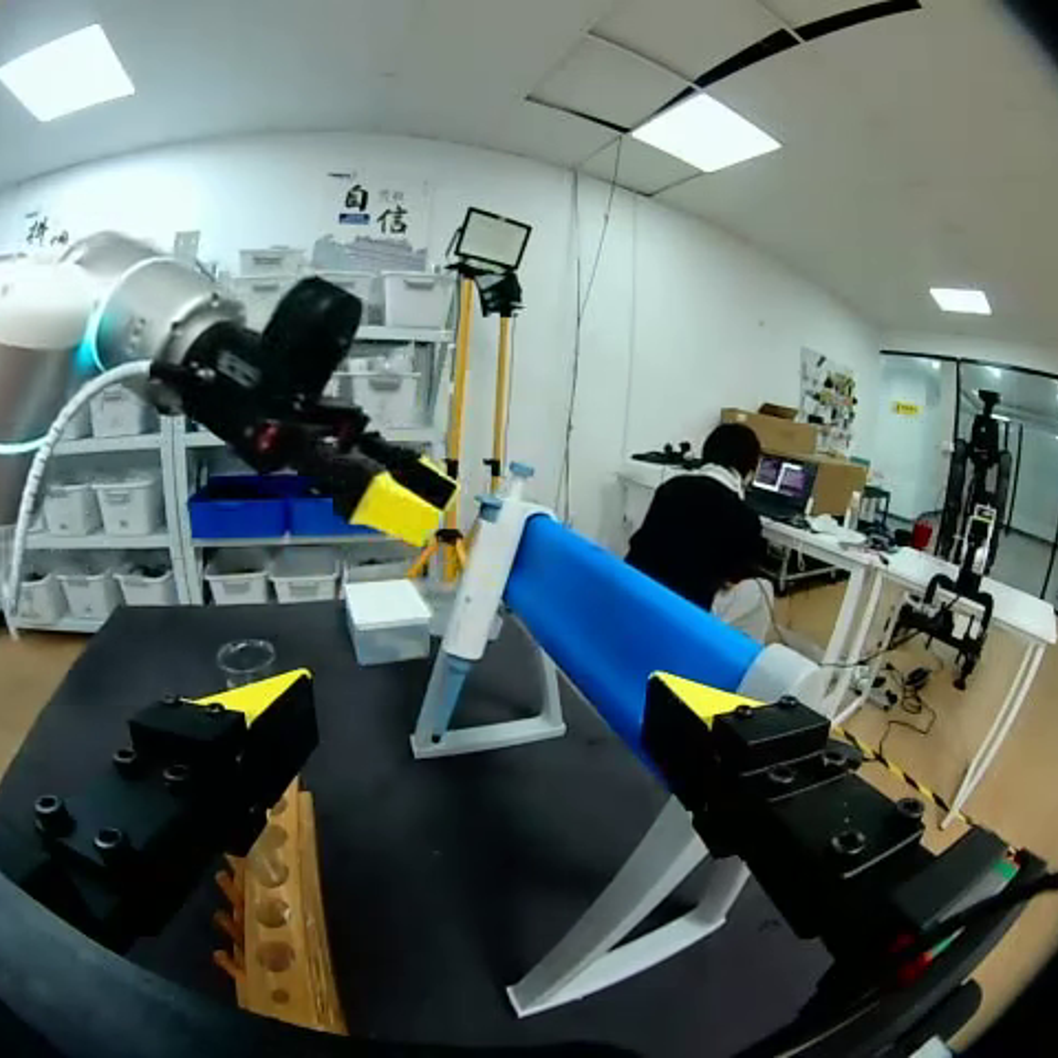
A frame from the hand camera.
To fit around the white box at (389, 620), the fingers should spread 11 centimeters.
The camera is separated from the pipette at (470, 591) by 32 centimeters.
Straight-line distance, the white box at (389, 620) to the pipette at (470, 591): 30 centimeters.
